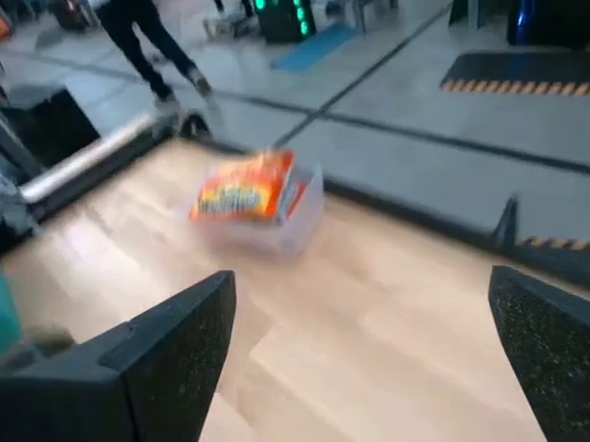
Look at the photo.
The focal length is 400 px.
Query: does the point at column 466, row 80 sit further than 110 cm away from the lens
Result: Yes
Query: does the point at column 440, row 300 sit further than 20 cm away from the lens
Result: Yes
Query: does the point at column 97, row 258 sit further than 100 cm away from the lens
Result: No
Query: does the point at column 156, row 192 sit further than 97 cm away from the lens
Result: No
